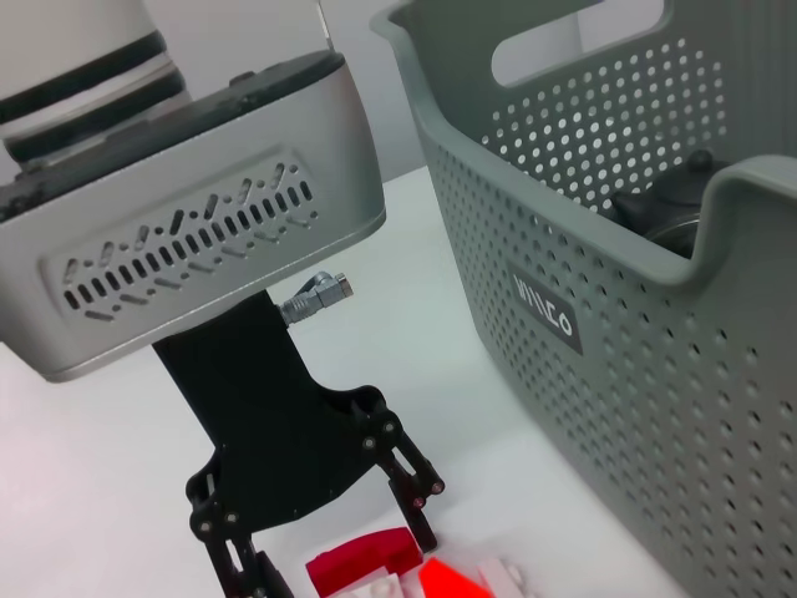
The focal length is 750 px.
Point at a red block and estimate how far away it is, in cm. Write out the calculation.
Pixel: (391, 548)
Endpoints: (310, 577), (416, 545)
Size in pixels = √((416 − 310)² + (577 − 545)²) = 111 px
Physical size ≈ 4.8 cm
Distance = focal length × physical size ÷ size in pixels = 750 × 4.8 ÷ 111 = 32.4 cm
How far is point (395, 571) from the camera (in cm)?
33.0
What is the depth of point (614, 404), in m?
0.264
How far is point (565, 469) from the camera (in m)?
0.358
